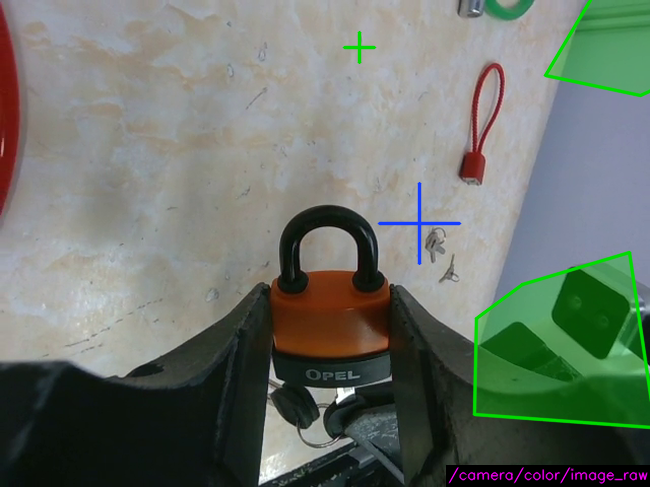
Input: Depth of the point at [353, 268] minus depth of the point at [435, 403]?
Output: 27.2 centimetres.
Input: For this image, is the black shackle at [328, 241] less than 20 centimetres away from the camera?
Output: No.
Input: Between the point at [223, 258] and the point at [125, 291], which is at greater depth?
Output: The point at [223, 258].
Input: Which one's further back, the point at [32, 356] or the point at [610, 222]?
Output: The point at [610, 222].
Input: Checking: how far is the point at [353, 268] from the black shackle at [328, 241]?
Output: 4.8 centimetres.
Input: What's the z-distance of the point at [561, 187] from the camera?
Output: 70.0 centimetres.
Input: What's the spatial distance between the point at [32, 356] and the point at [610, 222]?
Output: 76.9 centimetres.
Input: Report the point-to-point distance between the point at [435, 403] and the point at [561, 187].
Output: 74.6 centimetres.
